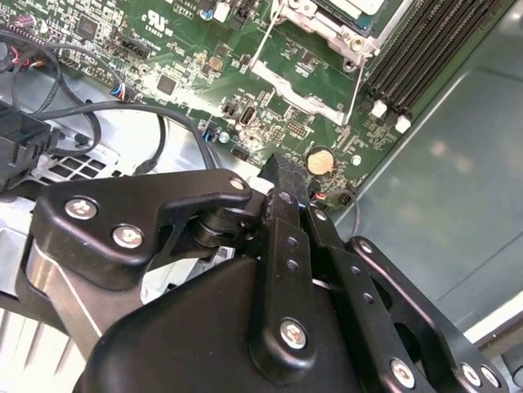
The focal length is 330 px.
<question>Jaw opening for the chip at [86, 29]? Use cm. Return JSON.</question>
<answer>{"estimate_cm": 1.2}</answer>
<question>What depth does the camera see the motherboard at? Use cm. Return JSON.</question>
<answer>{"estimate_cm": 21.9}</answer>
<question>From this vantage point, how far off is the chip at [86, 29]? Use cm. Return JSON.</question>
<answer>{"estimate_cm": 20.6}</answer>
